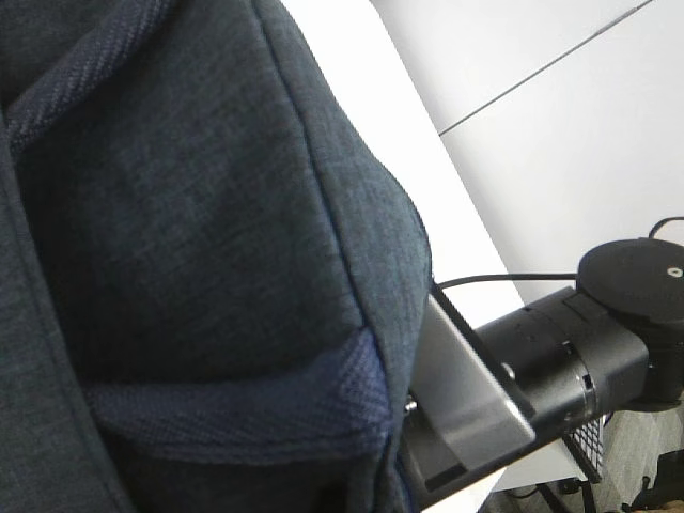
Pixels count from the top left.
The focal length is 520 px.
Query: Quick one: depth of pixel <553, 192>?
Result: about 595 mm
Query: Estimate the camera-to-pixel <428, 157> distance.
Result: about 608 mm
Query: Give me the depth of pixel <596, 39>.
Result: about 539 mm
